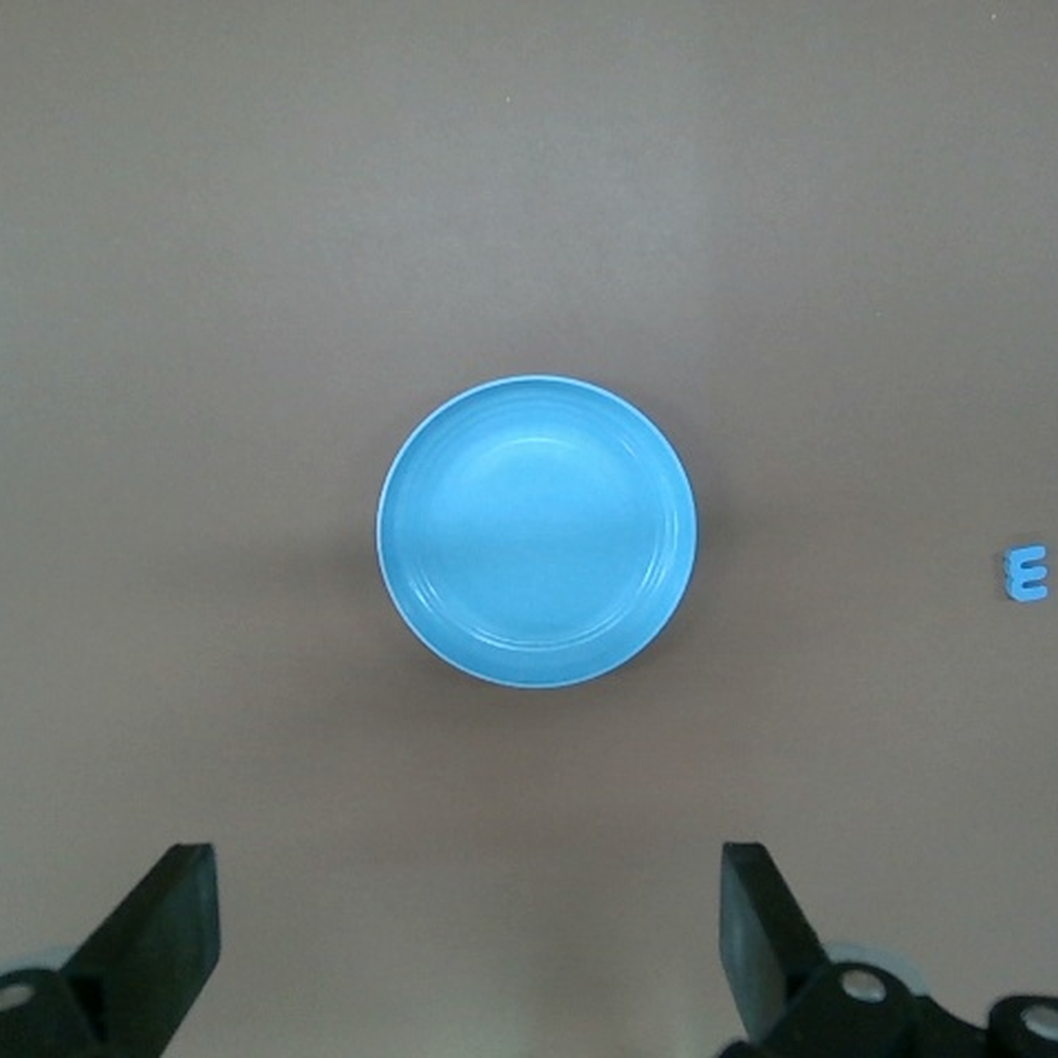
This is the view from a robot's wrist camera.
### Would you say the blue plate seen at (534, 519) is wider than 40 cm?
No.

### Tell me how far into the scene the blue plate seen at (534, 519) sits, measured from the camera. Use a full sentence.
The distance from the camera to the blue plate seen at (534, 519) is 0.545 m.

